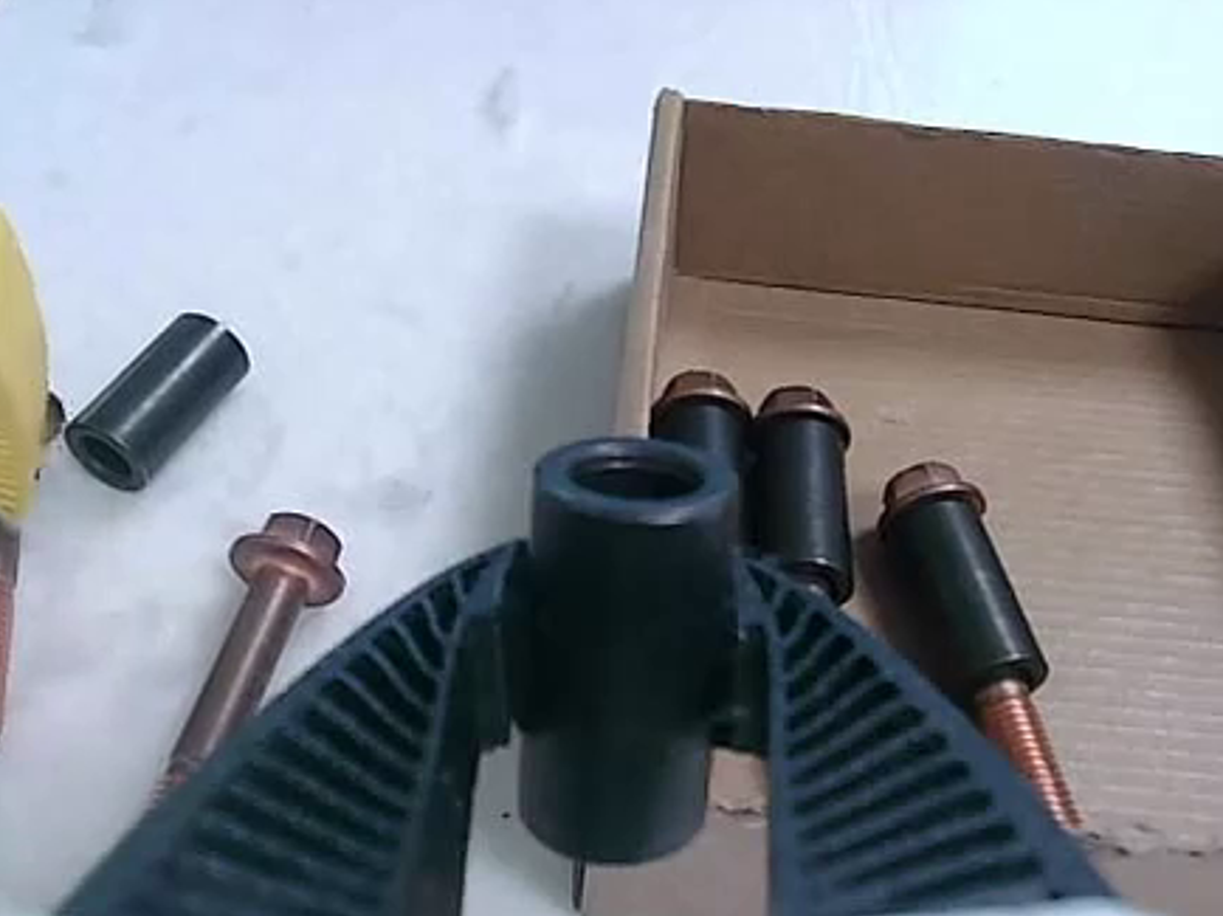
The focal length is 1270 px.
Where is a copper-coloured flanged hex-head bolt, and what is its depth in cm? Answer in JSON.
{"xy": [934, 525], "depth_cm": 27.0}
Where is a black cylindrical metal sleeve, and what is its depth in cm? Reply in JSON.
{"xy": [145, 418], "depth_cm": 26.5}
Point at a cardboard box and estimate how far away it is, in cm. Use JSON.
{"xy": [1207, 390], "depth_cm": 34.3}
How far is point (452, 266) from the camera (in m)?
0.34
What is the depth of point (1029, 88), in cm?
44.0
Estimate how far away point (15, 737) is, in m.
0.23
